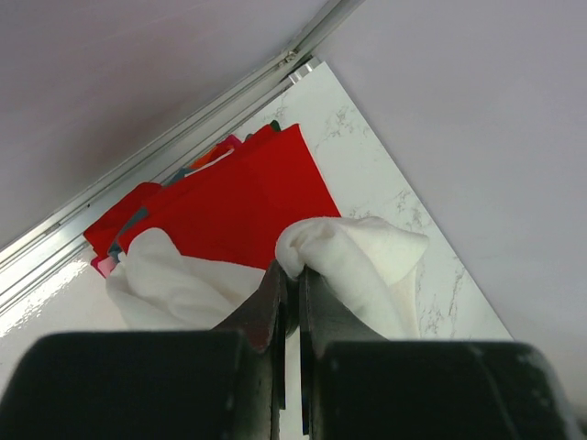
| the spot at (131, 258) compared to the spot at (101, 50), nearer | The spot at (101, 50). |
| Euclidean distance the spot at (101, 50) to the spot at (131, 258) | 13.8 cm. |
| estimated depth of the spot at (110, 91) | 23.5 cm. |
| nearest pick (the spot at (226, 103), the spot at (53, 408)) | The spot at (53, 408). |
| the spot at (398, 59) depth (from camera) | 50.9 cm. |
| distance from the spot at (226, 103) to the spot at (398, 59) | 26.0 cm. |
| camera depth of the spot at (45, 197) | 34.8 cm. |
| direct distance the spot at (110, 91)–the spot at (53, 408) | 25.0 cm. |
